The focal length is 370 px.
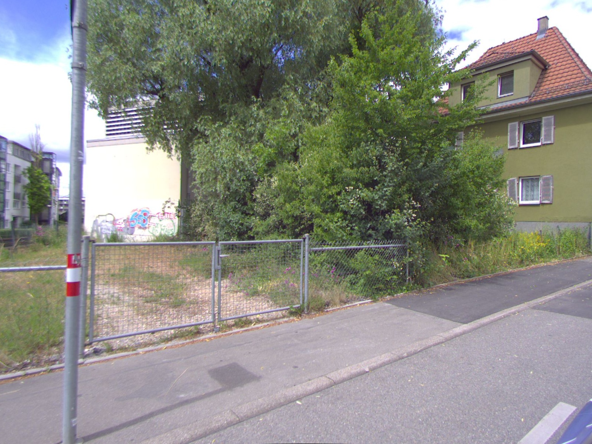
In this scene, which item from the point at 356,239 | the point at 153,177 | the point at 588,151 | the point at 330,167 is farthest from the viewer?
the point at 153,177

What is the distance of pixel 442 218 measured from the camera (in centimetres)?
1027

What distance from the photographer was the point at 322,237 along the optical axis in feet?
25.7

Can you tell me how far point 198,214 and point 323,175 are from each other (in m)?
9.75

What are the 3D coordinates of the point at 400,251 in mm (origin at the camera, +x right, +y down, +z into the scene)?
(2122, 573, 7414)

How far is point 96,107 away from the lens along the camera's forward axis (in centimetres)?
251

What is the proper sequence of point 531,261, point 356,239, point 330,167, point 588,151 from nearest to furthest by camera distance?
point 356,239, point 330,167, point 531,261, point 588,151

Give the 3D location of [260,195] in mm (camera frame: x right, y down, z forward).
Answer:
(-1118, -806, 11531)

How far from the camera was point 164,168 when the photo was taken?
78.8 feet

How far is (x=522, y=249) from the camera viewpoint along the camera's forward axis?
37.6 feet

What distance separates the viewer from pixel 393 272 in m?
7.47

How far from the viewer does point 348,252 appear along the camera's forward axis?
7749mm

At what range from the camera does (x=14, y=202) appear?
6053cm

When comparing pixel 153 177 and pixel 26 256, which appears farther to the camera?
pixel 153 177

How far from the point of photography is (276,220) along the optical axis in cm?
1124

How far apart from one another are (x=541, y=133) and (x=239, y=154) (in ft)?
60.6

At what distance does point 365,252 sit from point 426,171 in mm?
2048

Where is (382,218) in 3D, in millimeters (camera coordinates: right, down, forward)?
(1735, -64, 7341)

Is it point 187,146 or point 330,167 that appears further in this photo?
point 187,146

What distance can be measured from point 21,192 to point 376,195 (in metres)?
73.3

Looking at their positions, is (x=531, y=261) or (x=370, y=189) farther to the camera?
(x=531, y=261)

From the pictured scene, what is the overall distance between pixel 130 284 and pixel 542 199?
723 inches

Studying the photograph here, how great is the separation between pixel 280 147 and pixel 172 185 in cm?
1253
